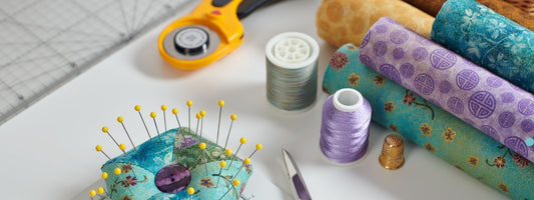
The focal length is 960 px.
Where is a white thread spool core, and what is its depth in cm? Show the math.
Location: (292, 50)
Opposite edges: (265, 49), (318, 51)
Apparent span = sqrt((318 - 265)^2 + (51 - 49)^2) = 53 px
Actual span ≈ 3.6 cm
Distance from the camera = focal length * actual span / apparent span = 960 * 3.6 / 53 = 65.2 cm
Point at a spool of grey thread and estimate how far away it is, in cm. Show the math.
Location: (292, 71)
Opposite edges: (291, 110), (292, 32)
Apparent span = sqrt((292 - 291)^2 + (110 - 32)^2) = 78 px
Actual span ≈ 5.5 cm
Distance from the camera = focal length * actual span / apparent span = 960 * 5.5 / 78 = 67.7 cm
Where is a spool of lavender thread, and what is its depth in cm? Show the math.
Location: (345, 126)
Opposite edges: (342, 163), (349, 88)
Apparent span = sqrt((349 - 342)^2 + (163 - 88)^2) = 75 px
Actual span ≈ 5.0 cm
Distance from the camera = focal length * actual span / apparent span = 960 * 5.0 / 75 = 64.0 cm
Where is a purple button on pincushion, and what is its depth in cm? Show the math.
Location: (172, 178)
Opposite edges: (155, 182), (190, 174)
Apparent span = sqrt((190 - 155)^2 + (182 - 174)^2) = 36 px
Actual span ≈ 2.3 cm
Distance from the camera = focal length * actual span / apparent span = 960 * 2.3 / 36 = 61.3 cm
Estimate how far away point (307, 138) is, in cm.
67.5
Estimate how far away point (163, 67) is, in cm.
72.2
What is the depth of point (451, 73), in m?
0.61
